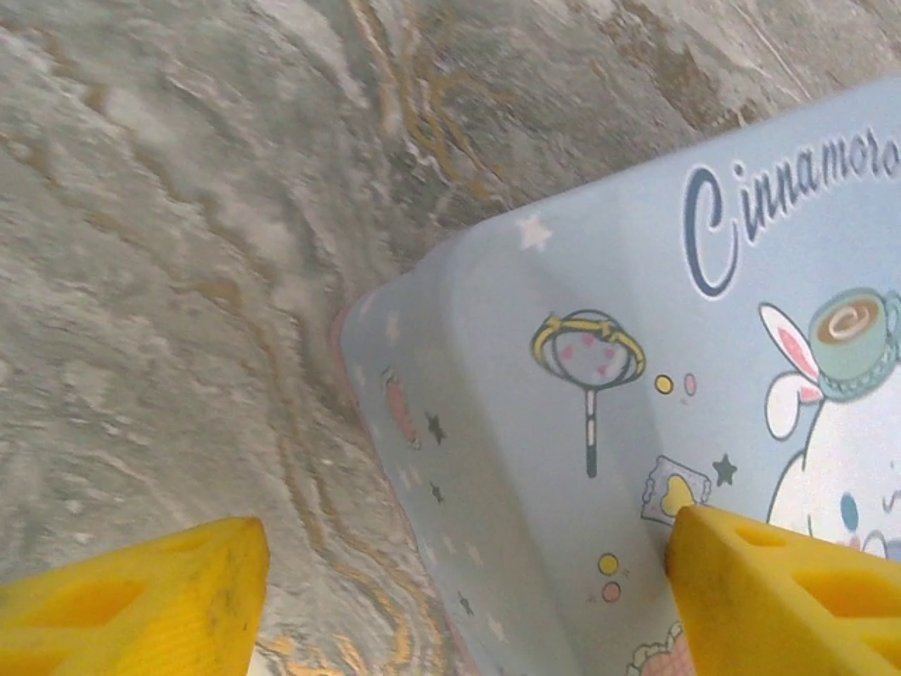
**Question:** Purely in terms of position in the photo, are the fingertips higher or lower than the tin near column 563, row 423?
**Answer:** Lower.

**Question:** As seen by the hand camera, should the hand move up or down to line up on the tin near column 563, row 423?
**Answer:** Up.

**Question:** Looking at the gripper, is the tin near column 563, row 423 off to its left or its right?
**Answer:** Right.

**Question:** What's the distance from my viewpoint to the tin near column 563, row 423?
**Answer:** About 3.3 in.

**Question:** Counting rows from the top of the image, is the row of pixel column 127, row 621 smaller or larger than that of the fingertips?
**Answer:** Larger.

